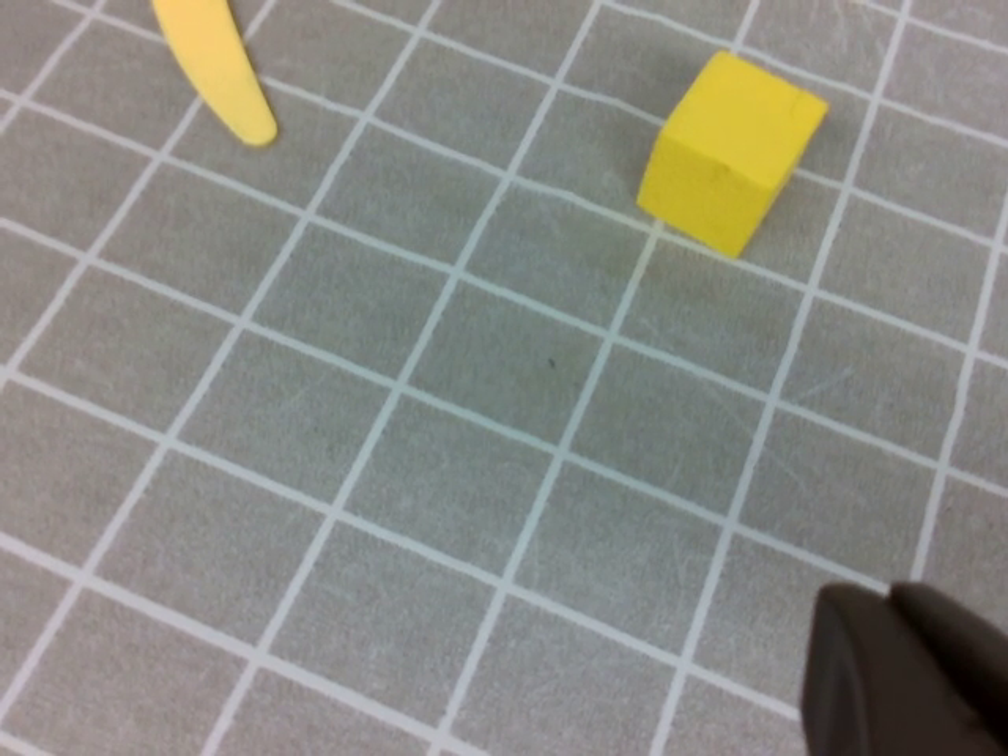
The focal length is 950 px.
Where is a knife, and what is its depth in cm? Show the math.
Pixel: (211, 63)
Endpoints: (189, 81), (249, 56)
Size in the image = √((249 - 189)² + (81 - 56)²) = 65 px
True size ≈ 2.0 cm
Depth = focal length × true size / size in the image = 950 × 2.0 / 65 = 29.2 cm
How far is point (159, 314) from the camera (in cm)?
26.8
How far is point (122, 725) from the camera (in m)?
0.225
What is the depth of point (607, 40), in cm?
31.7
